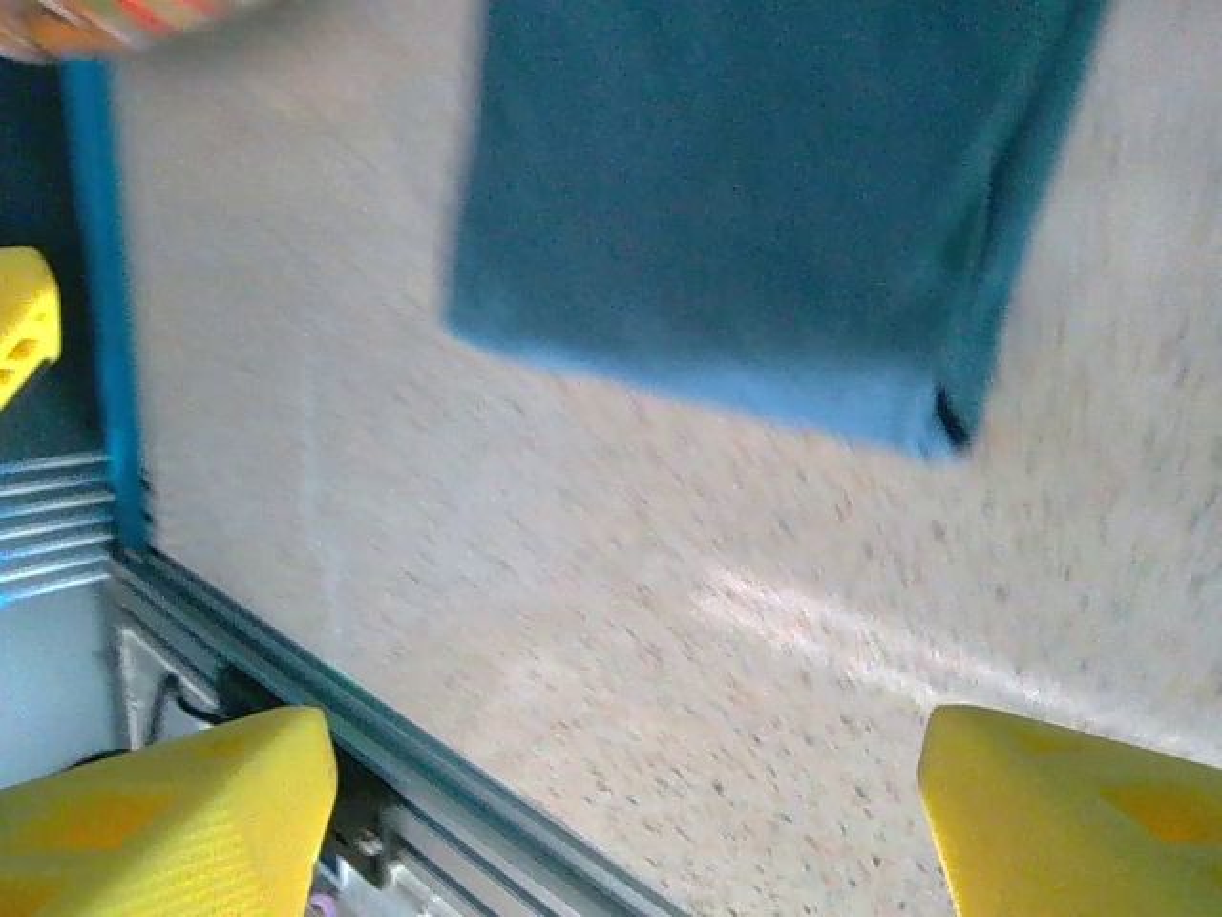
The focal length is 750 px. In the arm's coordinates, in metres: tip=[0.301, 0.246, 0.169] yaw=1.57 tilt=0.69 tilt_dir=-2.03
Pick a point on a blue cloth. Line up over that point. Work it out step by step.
Blue cloth: at (745, 205)
Going straight down, the gripper lands at: (949, 503)
Error right in the picture ~ -0.053 m
Error up in the picture ~ 0.087 m
Picture right, in the arm's axes = (cos(yaw), sin(yaw)) = (cos(1.57), sin(1.57)) = (0.001, 1.000)
Picture up, in the arm's axes = (-sin(yaw), cos(yaw)) = (-1.000, 0.001)
Move = error right * picture right + error up * picture up = -0.053 * (0.001, 1.000) + 0.087 * (-1.000, 0.001) = (-0.087, -0.053) m
Target = tip + move = (0.301, 0.246) + (-0.087, -0.053) = (0.214, 0.193) m
Length of the move = sqrt((-0.087)**2 + (-0.053)**2) = 0.102 m
Lined up before the move (within 0.02 m)? 0.102 >= 0.02, so no
